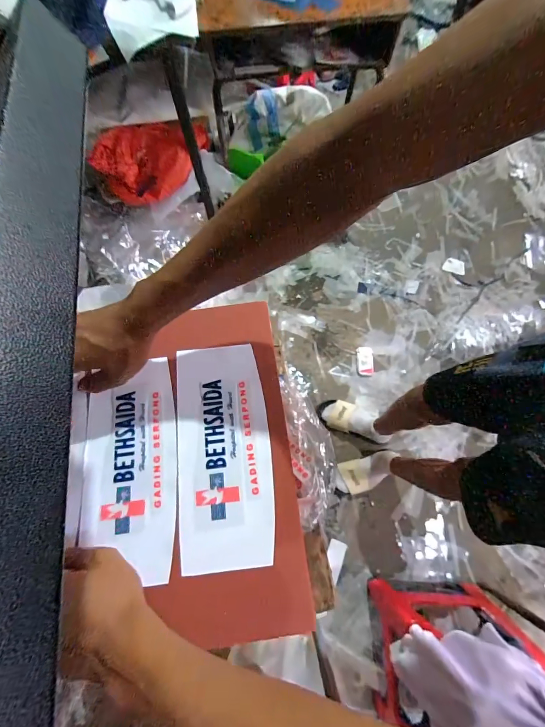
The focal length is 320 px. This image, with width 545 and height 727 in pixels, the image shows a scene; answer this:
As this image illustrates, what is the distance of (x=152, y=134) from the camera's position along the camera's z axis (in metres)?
1.180

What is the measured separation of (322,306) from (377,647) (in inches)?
46.30

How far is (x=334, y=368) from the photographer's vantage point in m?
1.277

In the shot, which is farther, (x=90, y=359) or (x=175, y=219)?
(x=175, y=219)

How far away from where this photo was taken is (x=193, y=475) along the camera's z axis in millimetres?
377

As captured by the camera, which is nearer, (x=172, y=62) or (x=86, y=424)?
(x=86, y=424)

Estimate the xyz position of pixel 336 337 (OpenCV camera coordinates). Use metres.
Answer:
(0.261, -0.106, 1.312)

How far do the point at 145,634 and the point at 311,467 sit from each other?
25.1 cm

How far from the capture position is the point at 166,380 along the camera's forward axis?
0.417m

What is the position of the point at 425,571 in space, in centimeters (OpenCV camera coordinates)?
(50.2, 68.0, 106.1)

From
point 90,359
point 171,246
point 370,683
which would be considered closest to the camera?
point 90,359

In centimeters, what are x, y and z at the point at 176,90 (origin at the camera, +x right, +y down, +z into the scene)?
(-31.0, -88.7, 105.1)

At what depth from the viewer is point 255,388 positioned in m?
0.411

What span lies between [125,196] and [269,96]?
72.9cm

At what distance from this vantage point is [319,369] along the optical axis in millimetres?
1277

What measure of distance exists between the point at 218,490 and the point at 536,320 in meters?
1.519

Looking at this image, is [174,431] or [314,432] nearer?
[174,431]

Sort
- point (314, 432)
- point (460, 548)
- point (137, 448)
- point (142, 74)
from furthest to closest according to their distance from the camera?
point (460, 548), point (142, 74), point (314, 432), point (137, 448)

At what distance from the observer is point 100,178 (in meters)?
1.164

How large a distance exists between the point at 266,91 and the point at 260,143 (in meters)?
0.203

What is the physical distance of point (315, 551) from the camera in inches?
17.12

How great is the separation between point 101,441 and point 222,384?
0.525ft

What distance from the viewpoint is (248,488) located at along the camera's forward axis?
1.211ft
